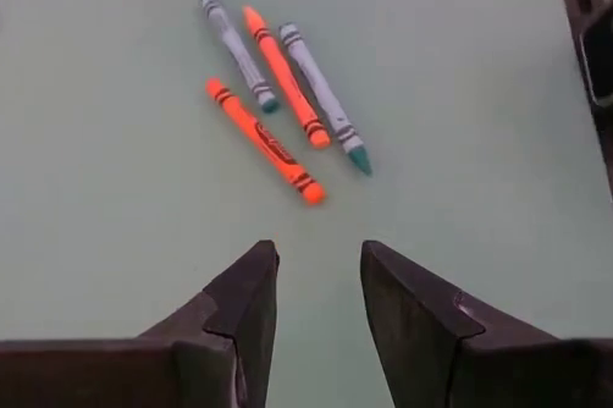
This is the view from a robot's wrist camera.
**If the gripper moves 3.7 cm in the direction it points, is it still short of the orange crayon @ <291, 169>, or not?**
Yes

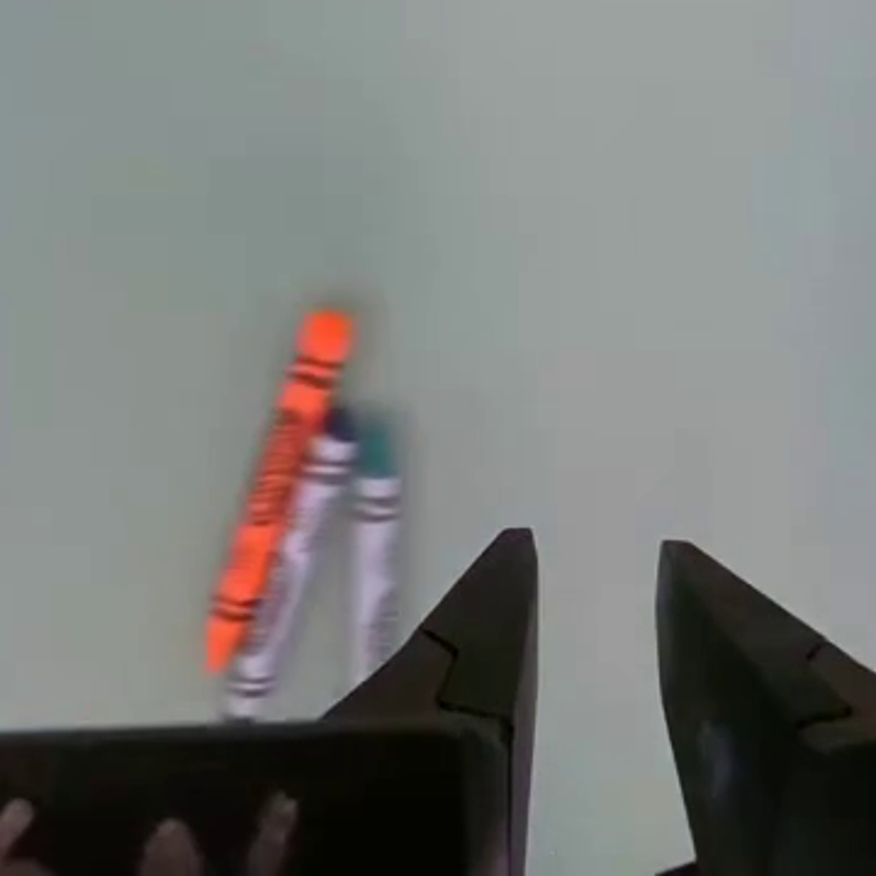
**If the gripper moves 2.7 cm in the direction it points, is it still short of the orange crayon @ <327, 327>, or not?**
Yes

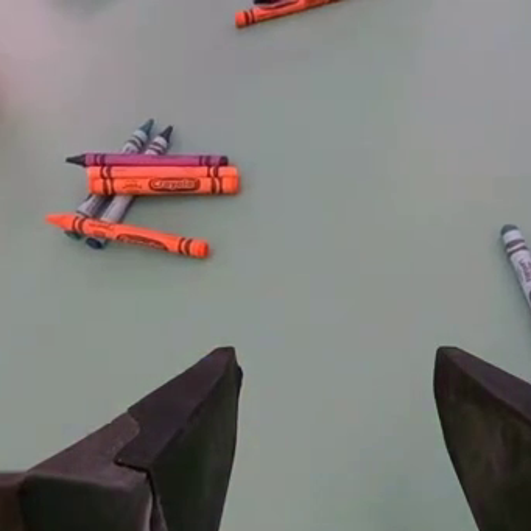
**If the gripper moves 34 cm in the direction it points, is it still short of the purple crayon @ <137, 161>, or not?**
No

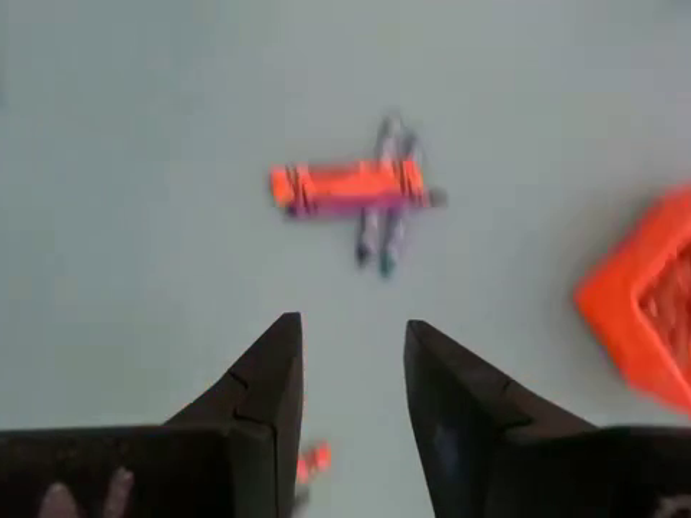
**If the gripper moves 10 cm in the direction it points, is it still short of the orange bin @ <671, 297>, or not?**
Yes

